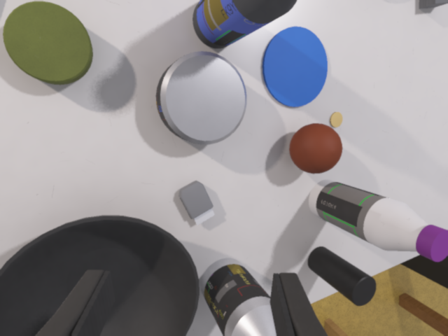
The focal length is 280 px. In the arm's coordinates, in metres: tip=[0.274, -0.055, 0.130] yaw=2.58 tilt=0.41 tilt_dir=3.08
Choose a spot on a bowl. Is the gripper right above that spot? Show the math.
Bowl: at (117, 247)
Going straight down, the gripper lands at: (145, 186)
Offset right in the image ≈ -0.030 m
Offset up in the image ≈ -0.061 m
Image right, in the arm's axes = (cos(yaw), sin(yaw)) = (cos(2.58), sin(2.58)) = (-0.846, 0.533)
Image up, in the arm's axes = (-sin(yaw), cos(yaw)) = (-0.533, -0.846)
Move = offset right * image right + offset up * image up = -0.030 * (-0.846, 0.533) + (-0.061) * (-0.533, -0.846) = (0.058, 0.036) m
Target = tip + move = (0.274, -0.055) + (0.058, 0.036) = (0.332, -0.019) m
Length of the move = sqrt(0.058^2 + 0.036^2) = 0.068 m
Lined up (within 0.02 m)? 0.068 >= 0.02, so no
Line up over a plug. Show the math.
Plug: at (197, 201)
Going straight down, the gripper lands at: (145, 186)
Offset right in the image ≈ 0.052 m
Offset up in the image ≈ -0.018 m
Image right, in the arm's axes = (cos(yaw), sin(yaw)) = (cos(2.58), sin(2.58)) = (-0.846, 0.533)
Image up, in the arm's axes = (-sin(yaw), cos(yaw)) = (-0.533, -0.846)
Move = offset right * image right + offset up * image up = 0.052 * (-0.846, 0.533) + (-0.018) * (-0.533, -0.846) = (-0.034, 0.043) m
Target = tip + move = (0.274, -0.055) + (-0.034, 0.043) = (0.240, -0.012) m
Length of the move = sqrt((-0.034)^2 + 0.043^2) = 0.055 m
Lined up before moving (within 0.02 m)? 0.055 >= 0.02, so no
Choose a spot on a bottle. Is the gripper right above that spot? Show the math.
Bottle: at (236, 299)
Going straight down, the gripper lands at: (145, 186)
Offset right in the image ≈ 0.074 m
Offset up in the image ≈ -0.101 m
Image right, in the arm's axes = (cos(yaw), sin(yaw)) = (cos(2.58), sin(2.58)) = (-0.846, 0.533)
Image up, in the arm's axes = (-sin(yaw), cos(yaw)) = (-0.533, -0.846)
Move = offset right * image right + offset up * image up = 0.074 * (-0.846, 0.533) + (-0.101) * (-0.533, -0.846) = (-0.009, 0.125) m
Target = tip + move = (0.274, -0.055) + (-0.009, 0.125) = (0.265, 0.070) m
Length of the move = sqrt((-0.009)^2 + 0.125^2) = 0.125 m
Lined up (within 0.02 m)? 0.125 >= 0.02, so no
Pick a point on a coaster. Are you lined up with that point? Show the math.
Coaster: at (295, 66)
Going straight down, the gripper lands at: (145, 186)
Offset right in the image ≈ 0.170 m
Offset up in the image ≈ 0.130 m
Image right, in the arm's axes = (cos(yaw), sin(yaw)) = (cos(2.58), sin(2.58)) = (-0.846, 0.533)
Image up, in the arm's axes = (-sin(yaw), cos(yaw)) = (-0.533, -0.846)
Move = offset right * image right + offset up * image up = 0.170 * (-0.846, 0.533) + 0.130 * (-0.533, -0.846) = (-0.213, -0.019) m
Target = tip + move = (0.274, -0.055) + (-0.213, -0.019) = (0.061, -0.074) m
Length of the move = sqrt((-0.213)^2 + (-0.019)^2) = 0.214 m
Lined up (within 0.02 m)? 0.214 >= 0.02, so no
